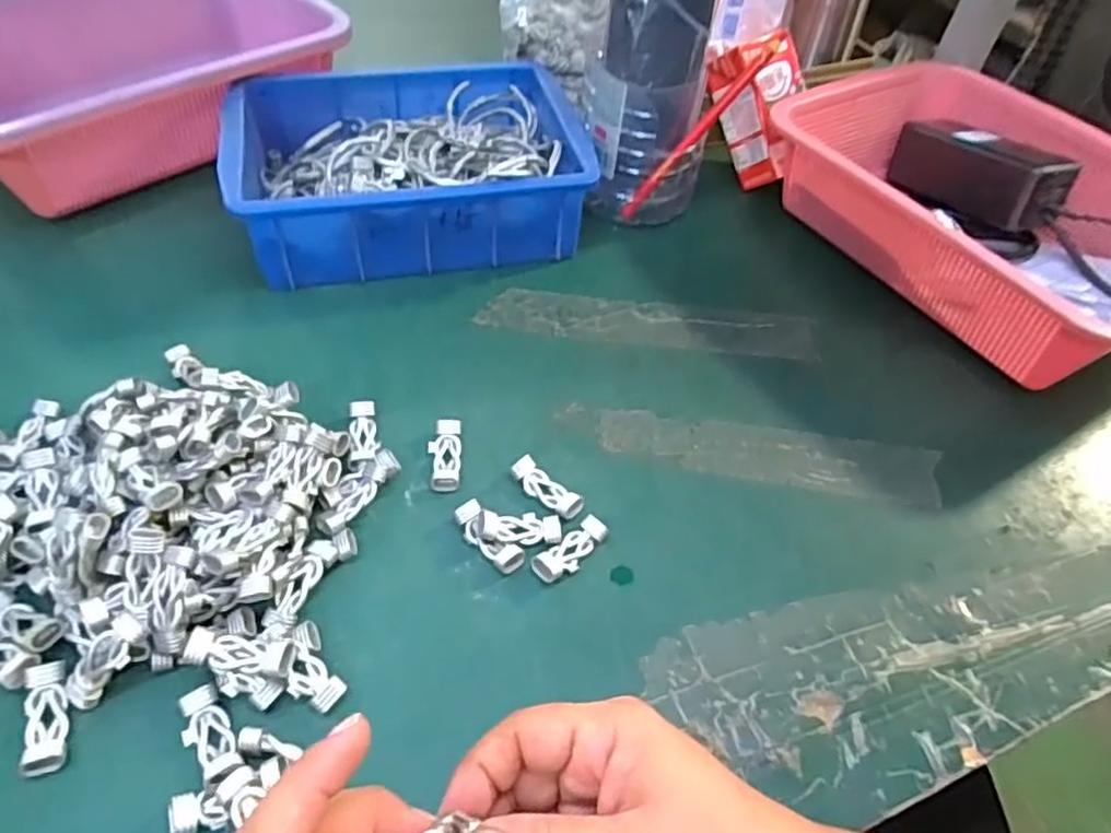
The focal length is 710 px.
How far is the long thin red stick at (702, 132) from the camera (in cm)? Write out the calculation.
Opposite edges: (773, 46), (621, 219)
True span ≈ 17.0 cm
Span in pixels = √((773 - 621)² + (219 - 46)²) = 230 px
Distance = focal length × true span / span in pixels = 710 × 17.0 / 230 = 52.5 cm
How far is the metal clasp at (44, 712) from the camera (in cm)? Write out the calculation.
Opposite edges: (49, 662), (43, 775)
True span ≈ 4.8 cm
Span in pixels = √((49 - 43)² + (775 - 662)²) = 113 px
Distance = focal length × true span / span in pixels = 710 × 4.8 / 113 = 30.2 cm
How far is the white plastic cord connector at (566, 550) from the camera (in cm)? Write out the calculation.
Opposite edges: (538, 577), (605, 525)
True span ≈ 4.4 cm
Span in pixels = √((605 - 538)² + (577 - 525)²) = 85 px
Distance = focal length × true span / span in pixels = 710 × 4.4 / 85 = 36.8 cm
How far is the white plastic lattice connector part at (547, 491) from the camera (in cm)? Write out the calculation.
Opposite edges: (514, 463), (577, 514)
True span ≈ 4.5 cm
Span in pixels = √((577 - 514)² + (514 - 463)²) = 81 px
Distance = focal length × true span / span in pixels = 710 × 4.5 / 81 = 39.4 cm
